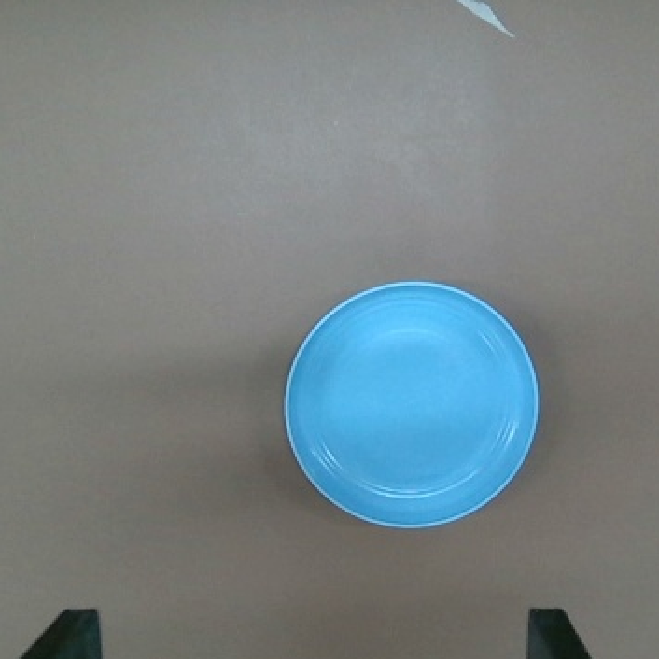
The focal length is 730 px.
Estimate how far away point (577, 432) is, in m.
0.594
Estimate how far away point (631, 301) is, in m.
0.576
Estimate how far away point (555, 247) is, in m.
0.568
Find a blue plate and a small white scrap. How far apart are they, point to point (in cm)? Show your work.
Blue plate: pixel (413, 389), depth ≈ 57.9 cm
Small white scrap: pixel (478, 8), depth ≈ 53.7 cm
Gap in the image plane ≈ 29.0 cm
Depth gap = 57.9 − 53.7 = 4.2 cm
Distance = √(gap in the image plane² + depth gap²) = √(29.0² + 4.2²) = 29.3 cm
